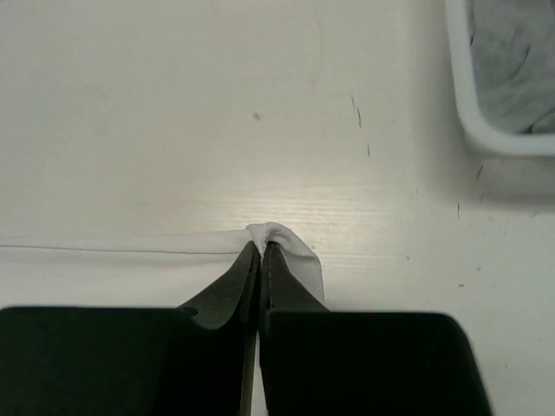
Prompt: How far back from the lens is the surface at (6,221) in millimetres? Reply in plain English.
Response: From the lens, the surface at (6,221) is about 411 millimetres away.

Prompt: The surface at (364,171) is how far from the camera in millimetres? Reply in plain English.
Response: The surface at (364,171) has a depth from the camera of 344 millimetres.

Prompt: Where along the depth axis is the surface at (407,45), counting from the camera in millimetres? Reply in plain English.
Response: Measured from the camera, the surface at (407,45) is 360 millimetres away.

